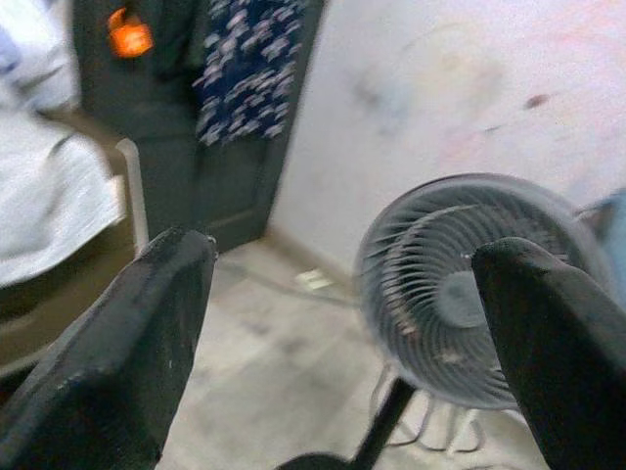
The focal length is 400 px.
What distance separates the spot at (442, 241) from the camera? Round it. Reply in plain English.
Approximately 45 cm.

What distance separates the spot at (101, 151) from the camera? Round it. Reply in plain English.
Approximately 43 cm.

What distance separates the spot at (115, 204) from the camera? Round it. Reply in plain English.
Approximately 40 cm.

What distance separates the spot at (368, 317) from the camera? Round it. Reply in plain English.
Approximately 51 cm.

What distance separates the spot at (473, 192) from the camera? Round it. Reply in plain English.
Approximately 43 cm.

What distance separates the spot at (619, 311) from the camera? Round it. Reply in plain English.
Approximately 7 cm.

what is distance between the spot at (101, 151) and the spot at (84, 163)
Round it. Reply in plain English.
4 cm

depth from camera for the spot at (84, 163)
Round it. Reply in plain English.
Depth: 39 cm.

